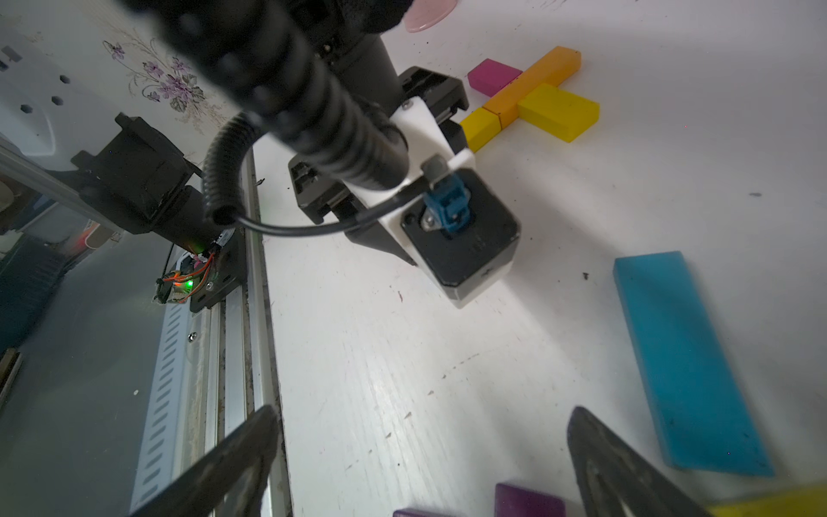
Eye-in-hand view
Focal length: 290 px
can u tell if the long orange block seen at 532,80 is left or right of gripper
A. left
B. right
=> B
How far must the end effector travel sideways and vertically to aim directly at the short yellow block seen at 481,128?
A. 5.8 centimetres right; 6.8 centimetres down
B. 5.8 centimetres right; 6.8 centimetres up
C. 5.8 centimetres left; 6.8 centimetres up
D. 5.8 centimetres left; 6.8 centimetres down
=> B
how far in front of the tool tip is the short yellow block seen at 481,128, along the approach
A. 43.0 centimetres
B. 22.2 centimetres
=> B
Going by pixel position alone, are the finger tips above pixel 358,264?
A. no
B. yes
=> A
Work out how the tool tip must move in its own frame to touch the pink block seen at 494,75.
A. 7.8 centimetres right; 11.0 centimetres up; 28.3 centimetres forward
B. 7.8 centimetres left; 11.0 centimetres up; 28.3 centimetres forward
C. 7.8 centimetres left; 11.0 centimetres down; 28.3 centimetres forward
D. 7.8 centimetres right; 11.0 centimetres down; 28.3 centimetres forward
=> A
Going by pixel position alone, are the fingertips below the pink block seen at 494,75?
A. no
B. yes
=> B
